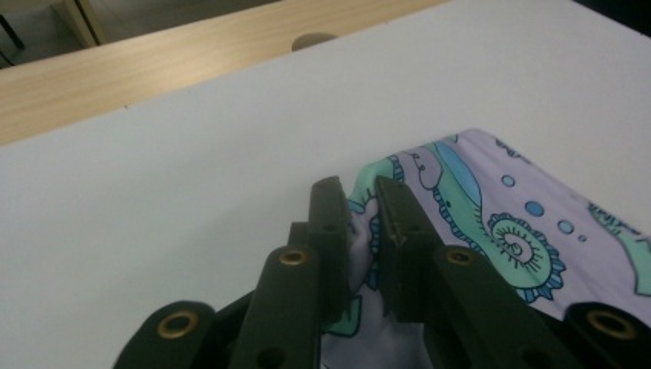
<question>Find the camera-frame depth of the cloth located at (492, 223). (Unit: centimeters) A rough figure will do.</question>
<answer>roughly 15 centimeters</answer>
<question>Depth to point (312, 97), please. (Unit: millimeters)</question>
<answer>roughly 196 millimeters</answer>
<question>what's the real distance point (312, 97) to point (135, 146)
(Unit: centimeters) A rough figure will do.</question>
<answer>roughly 10 centimeters</answer>
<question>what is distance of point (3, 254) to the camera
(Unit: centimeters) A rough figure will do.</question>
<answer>roughly 13 centimeters</answer>
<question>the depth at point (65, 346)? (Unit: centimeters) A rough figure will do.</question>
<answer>roughly 11 centimeters</answer>
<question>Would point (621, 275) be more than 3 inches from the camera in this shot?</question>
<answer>yes</answer>
